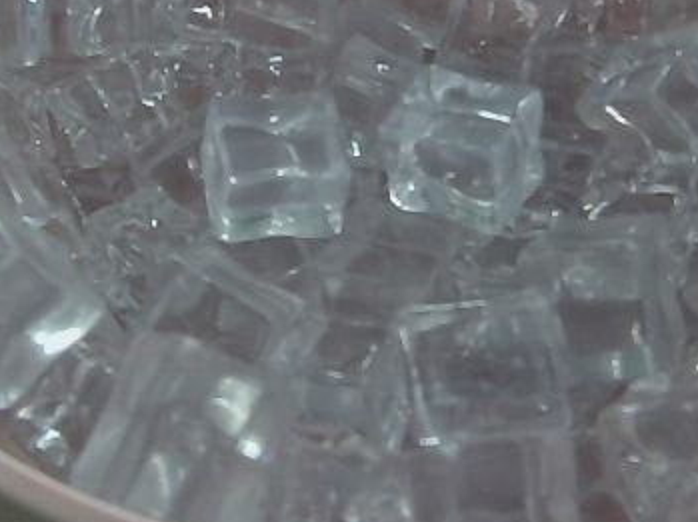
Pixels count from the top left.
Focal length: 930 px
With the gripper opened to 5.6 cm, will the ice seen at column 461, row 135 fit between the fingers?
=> Yes.
